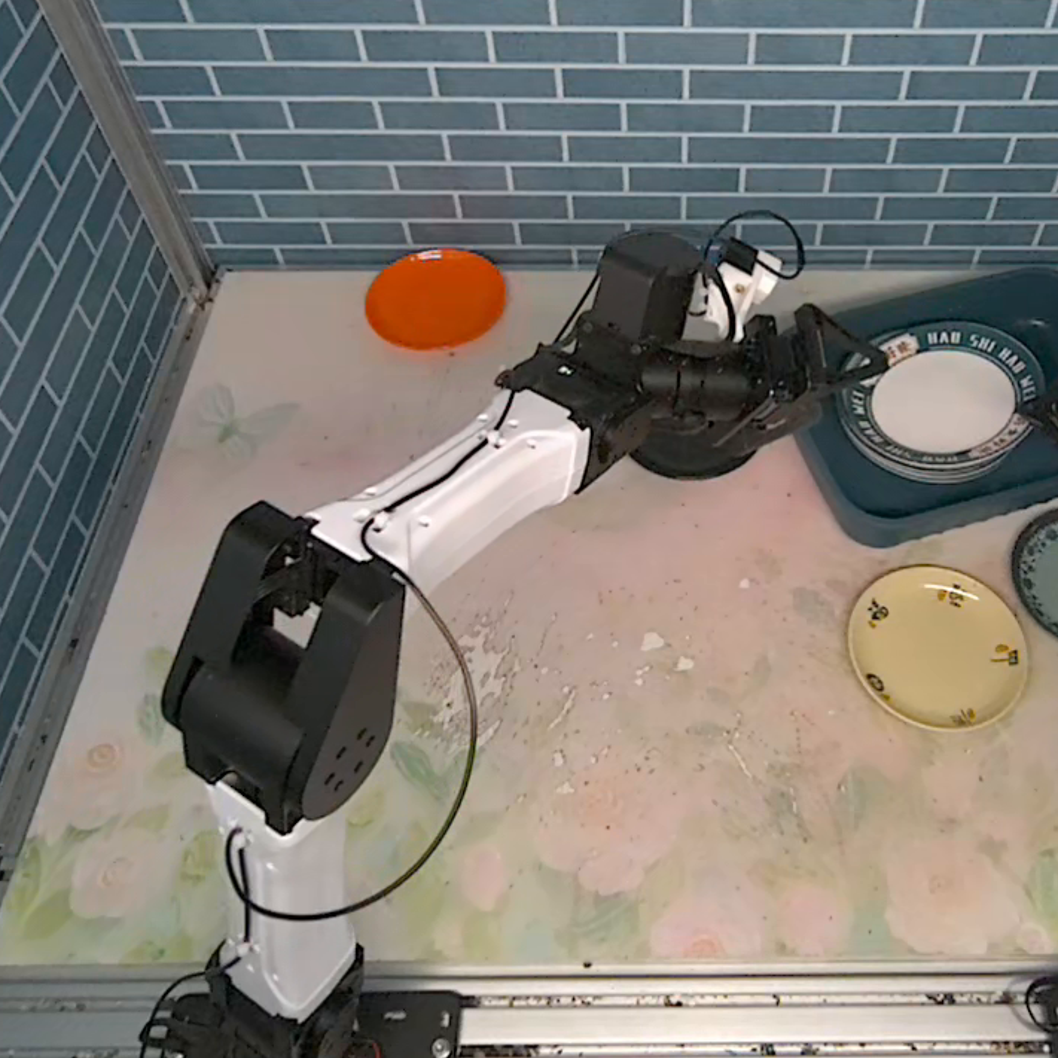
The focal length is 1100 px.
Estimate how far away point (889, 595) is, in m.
0.97
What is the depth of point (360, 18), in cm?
104.5
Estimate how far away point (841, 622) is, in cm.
96.2
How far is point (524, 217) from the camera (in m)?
1.24
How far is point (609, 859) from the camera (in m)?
0.84
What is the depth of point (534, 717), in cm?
91.2
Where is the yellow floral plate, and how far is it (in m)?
(930, 648), 0.954 m
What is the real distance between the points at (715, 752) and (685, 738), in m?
0.03
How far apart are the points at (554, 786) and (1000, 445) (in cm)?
47.9
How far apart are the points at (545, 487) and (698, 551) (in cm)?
40.4
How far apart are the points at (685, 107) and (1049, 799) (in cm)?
71.7
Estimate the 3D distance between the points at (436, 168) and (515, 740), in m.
0.60
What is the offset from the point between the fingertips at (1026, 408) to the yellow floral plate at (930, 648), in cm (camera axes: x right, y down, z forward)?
-9.8, 20.7, -4.7
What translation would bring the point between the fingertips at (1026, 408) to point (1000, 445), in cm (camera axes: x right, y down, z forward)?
-3.1, 3.2, -2.6
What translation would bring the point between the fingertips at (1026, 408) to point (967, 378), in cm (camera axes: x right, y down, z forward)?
-2.9, -2.6, 9.2
